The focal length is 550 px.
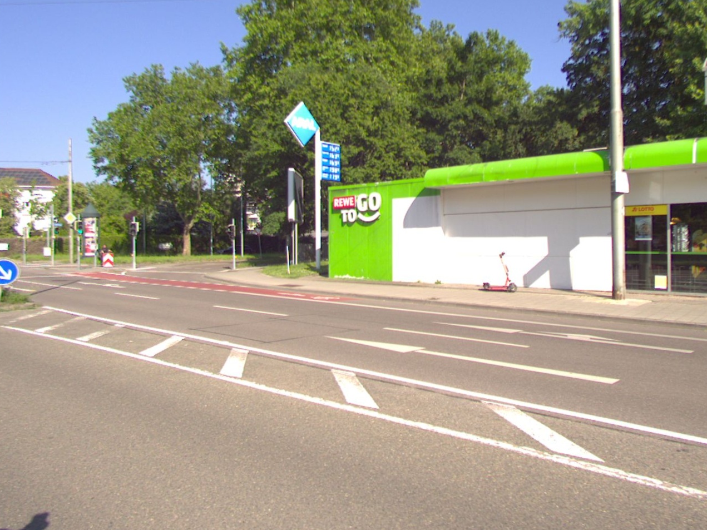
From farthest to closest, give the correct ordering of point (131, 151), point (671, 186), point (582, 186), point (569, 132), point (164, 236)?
point (164, 236)
point (131, 151)
point (569, 132)
point (582, 186)
point (671, 186)

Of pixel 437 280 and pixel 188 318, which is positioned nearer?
pixel 188 318

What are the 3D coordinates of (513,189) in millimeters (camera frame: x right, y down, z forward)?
(5190, -2362, 17448)

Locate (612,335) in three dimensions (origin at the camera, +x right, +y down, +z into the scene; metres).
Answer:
(4.60, 1.21, 9.58)

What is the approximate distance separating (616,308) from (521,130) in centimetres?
4141

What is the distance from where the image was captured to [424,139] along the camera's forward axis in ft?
120

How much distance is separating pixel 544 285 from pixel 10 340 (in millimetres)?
13611

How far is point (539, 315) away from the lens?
43.3ft

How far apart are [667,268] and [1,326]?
1536cm

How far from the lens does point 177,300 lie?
16.8 meters

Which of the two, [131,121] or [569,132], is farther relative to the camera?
[131,121]

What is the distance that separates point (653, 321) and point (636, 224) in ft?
14.1

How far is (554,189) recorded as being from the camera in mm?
16466

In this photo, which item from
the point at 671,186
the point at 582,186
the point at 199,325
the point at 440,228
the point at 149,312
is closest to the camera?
the point at 199,325

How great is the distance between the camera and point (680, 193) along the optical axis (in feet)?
45.7

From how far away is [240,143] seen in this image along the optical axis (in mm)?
62835

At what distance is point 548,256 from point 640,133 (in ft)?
67.2

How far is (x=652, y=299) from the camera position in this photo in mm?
13870

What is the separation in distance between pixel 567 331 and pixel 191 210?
51.1 m

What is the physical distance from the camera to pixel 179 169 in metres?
52.1

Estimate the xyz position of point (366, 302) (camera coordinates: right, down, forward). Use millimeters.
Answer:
(422, 1061, 16550)

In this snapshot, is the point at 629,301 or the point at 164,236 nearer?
the point at 629,301

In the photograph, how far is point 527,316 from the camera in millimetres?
12926
